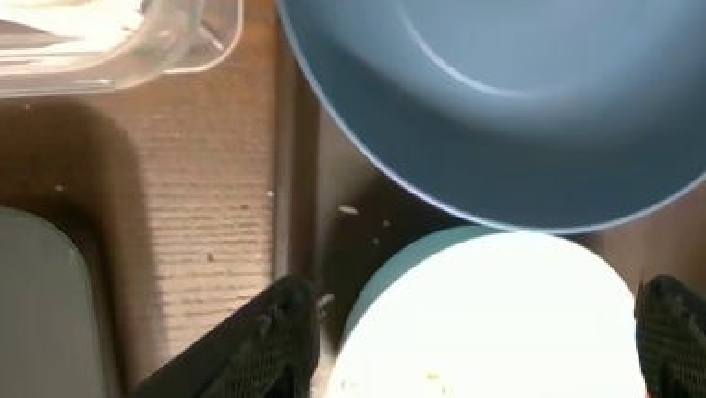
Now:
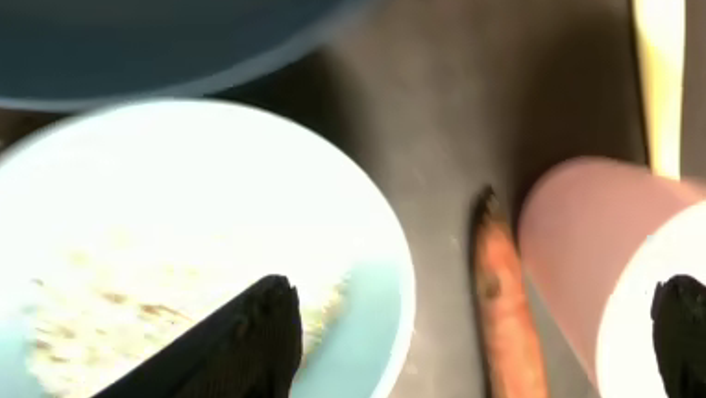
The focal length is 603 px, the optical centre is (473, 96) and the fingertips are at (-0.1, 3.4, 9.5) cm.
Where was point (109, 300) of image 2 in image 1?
[428, 378]
